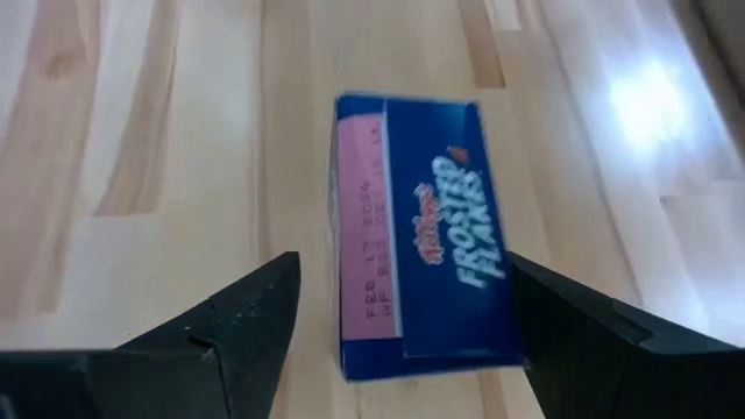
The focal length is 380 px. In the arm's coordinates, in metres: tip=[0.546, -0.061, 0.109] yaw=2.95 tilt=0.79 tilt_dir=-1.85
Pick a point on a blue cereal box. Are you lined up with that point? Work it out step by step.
Blue cereal box: pixel (425, 268)
Where the gripper would land, going straight down: (405, 270)
Offset right in the picture ≈ 0.000 m
Offset up in the picture ≈ -0.006 m
Picture right, in the arm's axes = (cos(yaw), sin(yaw)) = (cos(2.95), sin(2.95)) = (-0.982, 0.190)
Picture up, in the arm's axes = (-sin(yaw), cos(yaw)) = (-0.190, -0.982)
Move = offset right · picture right + offset up · picture up = 0.000 · (-0.982, 0.190) + (-0.006) · (-0.190, -0.982) = (0.001, 0.006) m
New position = tip + move = (0.546, -0.061) + (0.001, 0.006) = (0.547, -0.055) m
Length of the move = √(0.001² + 0.006²) = 0.006 m
Lined up (within 0.02 m)? 0.006 < 0.02, so yes
